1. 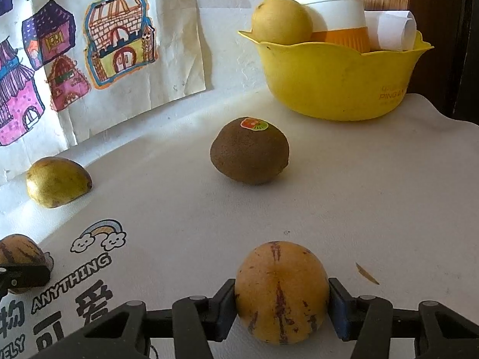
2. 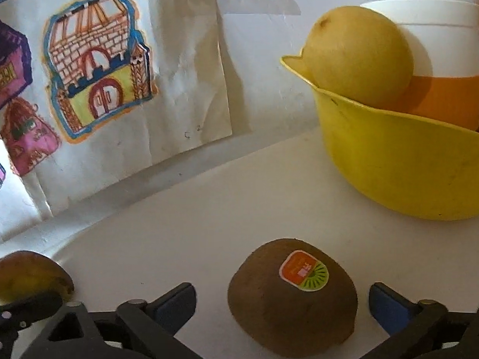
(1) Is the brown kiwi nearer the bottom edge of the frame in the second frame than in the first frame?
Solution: Yes.
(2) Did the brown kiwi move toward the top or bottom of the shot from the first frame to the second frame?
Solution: Bottom.
